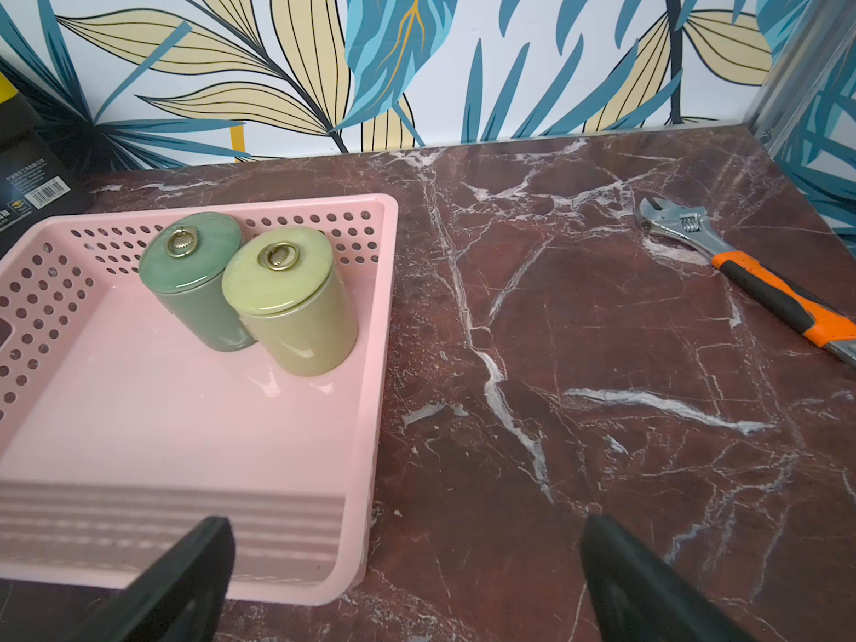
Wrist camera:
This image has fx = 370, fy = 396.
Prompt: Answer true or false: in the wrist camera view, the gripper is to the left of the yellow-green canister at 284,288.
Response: false

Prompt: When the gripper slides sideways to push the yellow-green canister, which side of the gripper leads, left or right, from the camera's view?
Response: left

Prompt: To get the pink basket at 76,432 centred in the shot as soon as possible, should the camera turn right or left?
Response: left

